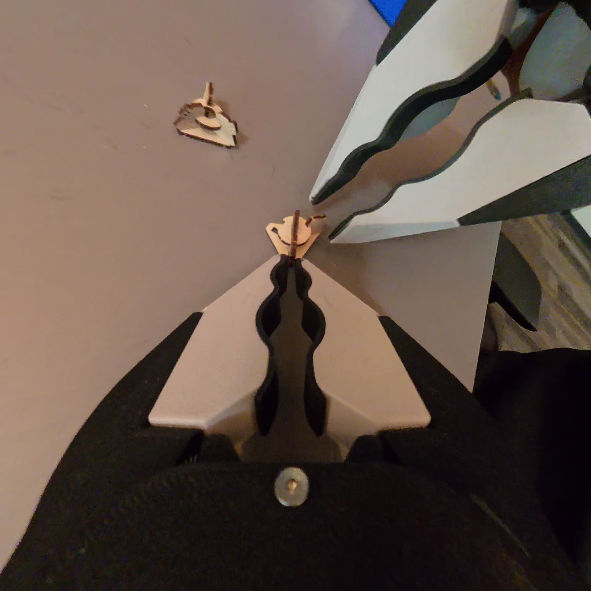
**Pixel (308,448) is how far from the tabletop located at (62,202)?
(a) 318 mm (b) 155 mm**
(b)

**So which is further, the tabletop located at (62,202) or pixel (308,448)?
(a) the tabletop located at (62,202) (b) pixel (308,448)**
(b)

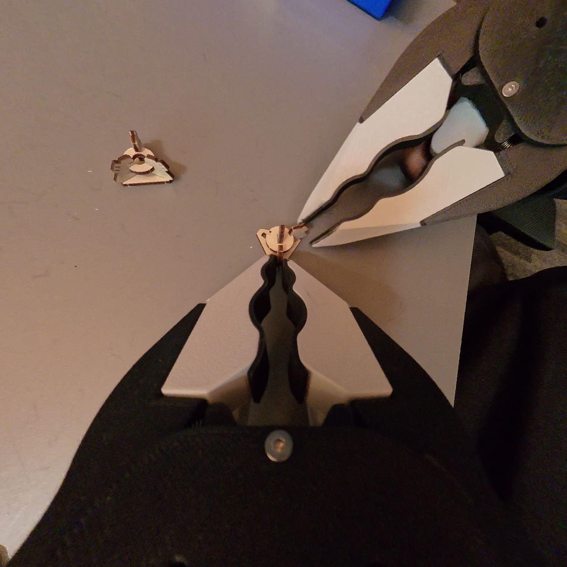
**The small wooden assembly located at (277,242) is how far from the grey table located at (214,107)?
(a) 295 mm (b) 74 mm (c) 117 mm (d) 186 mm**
(c)

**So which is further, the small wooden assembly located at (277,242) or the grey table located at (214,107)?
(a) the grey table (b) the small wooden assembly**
(a)

